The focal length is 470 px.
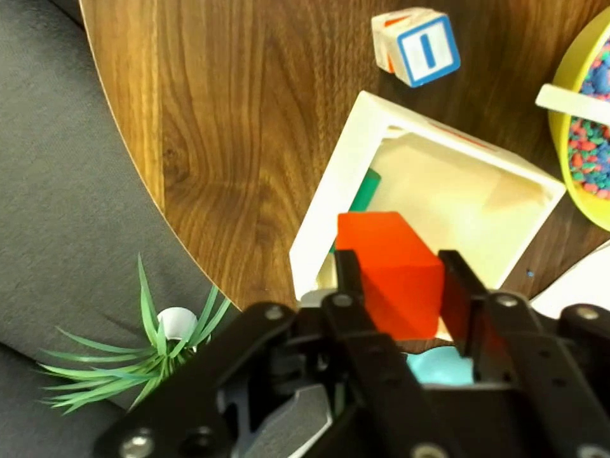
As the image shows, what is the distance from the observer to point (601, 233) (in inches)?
15.16

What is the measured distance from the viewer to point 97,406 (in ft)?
3.898

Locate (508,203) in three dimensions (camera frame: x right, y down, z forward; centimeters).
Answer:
(14.5, -1.8, 33.1)

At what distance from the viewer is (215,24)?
0.919 ft

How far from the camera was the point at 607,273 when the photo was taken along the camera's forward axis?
0.398m

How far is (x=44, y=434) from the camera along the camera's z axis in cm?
105.1

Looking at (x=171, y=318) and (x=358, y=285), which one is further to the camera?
(x=171, y=318)

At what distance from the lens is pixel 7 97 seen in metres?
0.878

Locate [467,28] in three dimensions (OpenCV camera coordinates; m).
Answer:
(0.104, -0.129, 0.298)

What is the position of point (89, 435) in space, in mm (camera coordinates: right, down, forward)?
(-517, 495, 1124)

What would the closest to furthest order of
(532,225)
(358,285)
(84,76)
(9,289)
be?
1. (358,285)
2. (532,225)
3. (84,76)
4. (9,289)

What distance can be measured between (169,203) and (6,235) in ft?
2.751

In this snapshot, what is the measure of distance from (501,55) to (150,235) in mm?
859

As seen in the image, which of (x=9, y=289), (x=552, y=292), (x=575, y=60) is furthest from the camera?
(x=9, y=289)

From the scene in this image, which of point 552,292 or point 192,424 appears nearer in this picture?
point 192,424

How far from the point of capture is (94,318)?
1.097 metres

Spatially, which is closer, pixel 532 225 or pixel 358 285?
pixel 358 285

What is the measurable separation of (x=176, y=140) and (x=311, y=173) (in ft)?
0.306

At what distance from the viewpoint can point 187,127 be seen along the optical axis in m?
0.306

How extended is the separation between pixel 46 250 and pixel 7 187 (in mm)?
151

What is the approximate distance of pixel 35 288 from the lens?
1.046m

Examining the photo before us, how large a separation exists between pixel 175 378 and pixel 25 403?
119.8cm

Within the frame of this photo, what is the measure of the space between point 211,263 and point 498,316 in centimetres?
26.5
